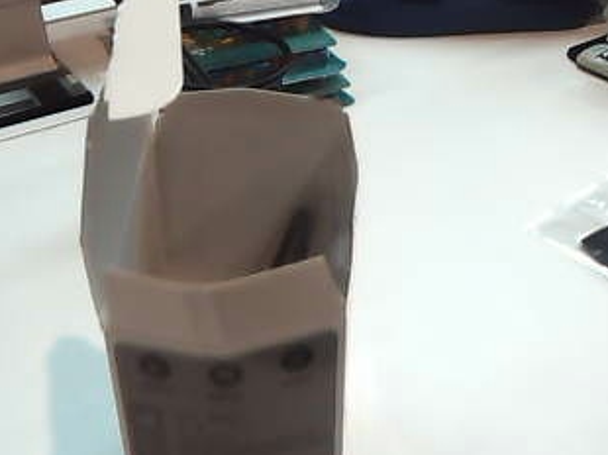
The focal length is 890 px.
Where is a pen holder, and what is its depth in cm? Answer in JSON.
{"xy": [218, 216], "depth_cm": 40.2}
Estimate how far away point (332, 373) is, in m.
0.295
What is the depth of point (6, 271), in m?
0.536
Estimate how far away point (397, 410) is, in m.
0.466
